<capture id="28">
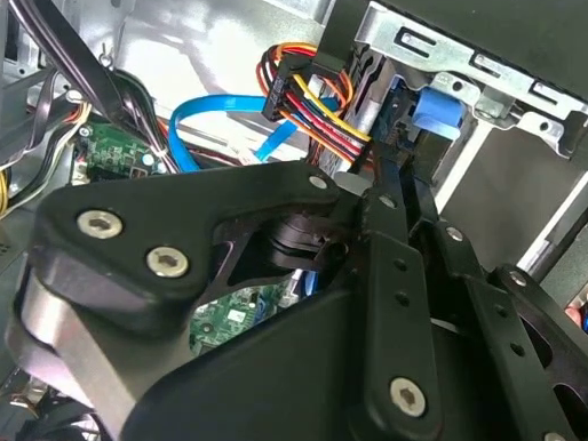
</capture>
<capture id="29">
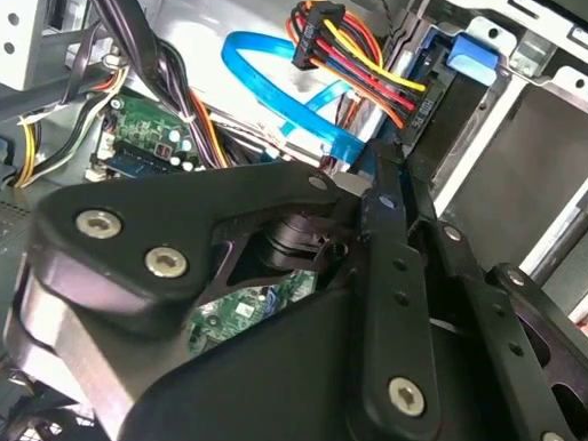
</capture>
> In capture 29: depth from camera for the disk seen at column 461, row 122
16.8 cm
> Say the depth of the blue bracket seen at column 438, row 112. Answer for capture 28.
15.5 cm
